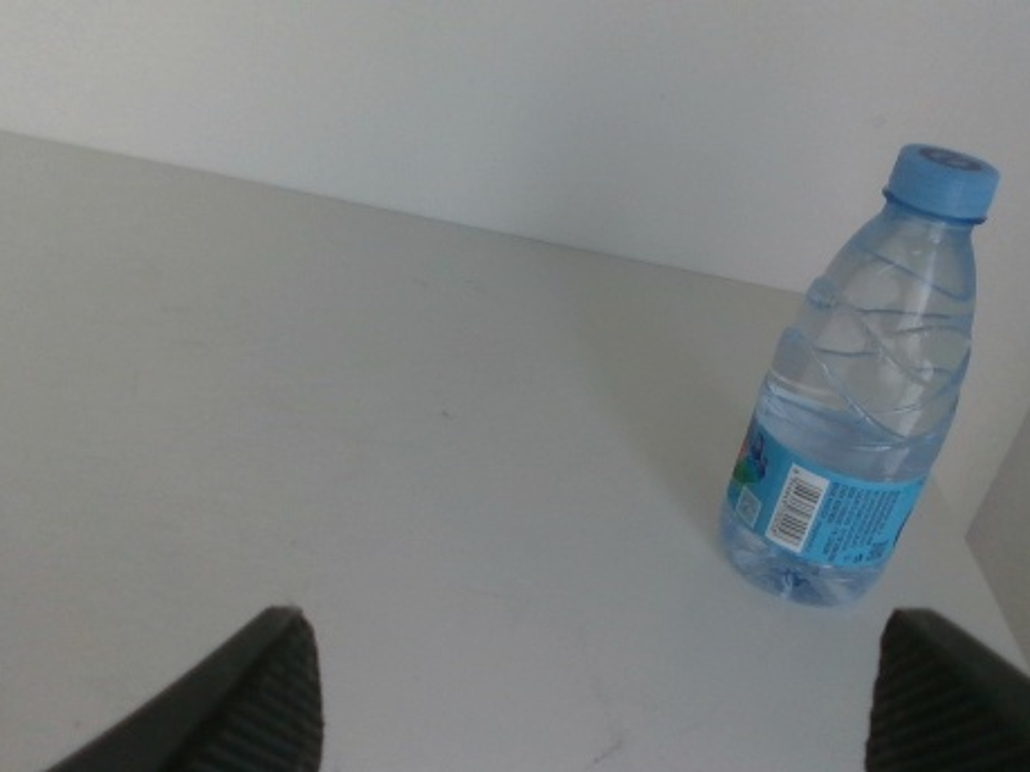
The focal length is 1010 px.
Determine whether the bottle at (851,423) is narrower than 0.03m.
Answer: no
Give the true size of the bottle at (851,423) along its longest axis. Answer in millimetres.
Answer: approx. 173mm
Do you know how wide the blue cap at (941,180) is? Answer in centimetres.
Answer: approx. 3.1cm
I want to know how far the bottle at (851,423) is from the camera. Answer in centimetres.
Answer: approx. 35.2cm
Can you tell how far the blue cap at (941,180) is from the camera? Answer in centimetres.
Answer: approx. 31.7cm
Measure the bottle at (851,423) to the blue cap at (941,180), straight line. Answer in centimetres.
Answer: approx. 8.5cm
